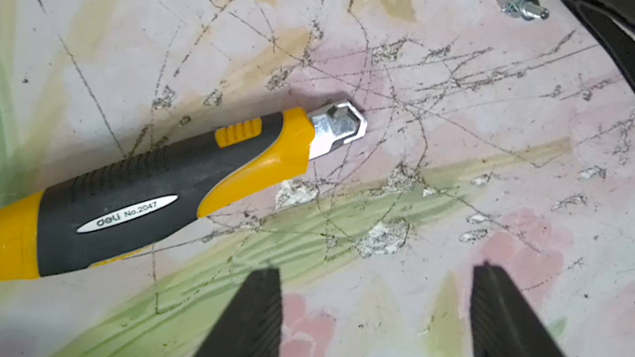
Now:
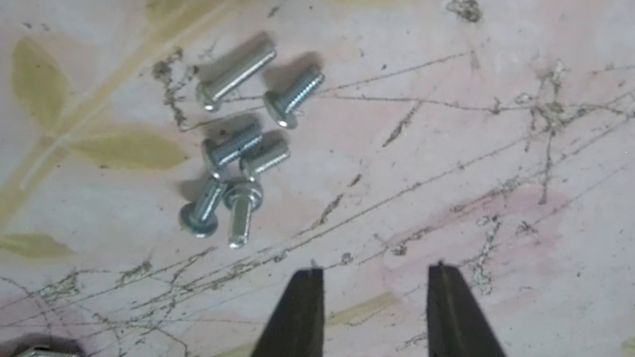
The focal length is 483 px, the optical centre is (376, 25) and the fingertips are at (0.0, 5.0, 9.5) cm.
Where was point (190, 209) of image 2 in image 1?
[495, 7]
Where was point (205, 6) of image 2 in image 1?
out of view
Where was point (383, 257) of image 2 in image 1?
[577, 98]
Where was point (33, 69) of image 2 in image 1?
out of view
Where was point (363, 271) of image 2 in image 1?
[561, 108]
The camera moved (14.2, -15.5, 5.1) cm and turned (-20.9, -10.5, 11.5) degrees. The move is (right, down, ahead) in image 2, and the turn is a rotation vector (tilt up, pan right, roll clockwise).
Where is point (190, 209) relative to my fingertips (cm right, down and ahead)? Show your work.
In image 1: (495, 7)
Lens distortion: small
Corrected for the turn = (495, 7) rotated by (20.9, 10.5, -11.5) degrees = (585, -226)
Disparity in y = -226 − 209 = -435 px
Pixels from centre = -226 − 25 = -251 px
Depth = (focal length × move down − pixels from centre × move ahead) / disparity = (483 × (-15.5) − (-251) × 5.1) / (-435) = (-7486.5 − (-1280.1)) / (-435) = -6206.4 / (-435) = 14.3 cm
Right of the camera ≈ -5.5 cm
Down from the camera ≈ 5.1 cm
Offset = (right, down, depth) − fingertips = (-5.5, 5.1, 14.3) − (0.0, 5.0, 9.5) = (-5.5, 0.1, 4.8) cm
Would the fingertips close on that exact spot? no
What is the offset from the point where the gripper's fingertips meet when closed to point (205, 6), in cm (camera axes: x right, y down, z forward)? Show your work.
In image 1: out of view, so can't triangulate
Depth ≈ 11.5 cm
Right of the camera = (x − centre x) × depth / focal length = (205 − 376) × 11.5 / 483 = -4.1 cm
Down from the camera = (y − centre y) × depth / focal length = (6 − 25) × 11.5 / 483 = -0.5 cm
Offset = (right, down, depth) − fingertips = (-4.1, -0.5, 11.5) − (0.0, 5.0, 9.5) = (-4.1, -5.5, 2.0) cm
Would the fingertips close on that exact spot? no
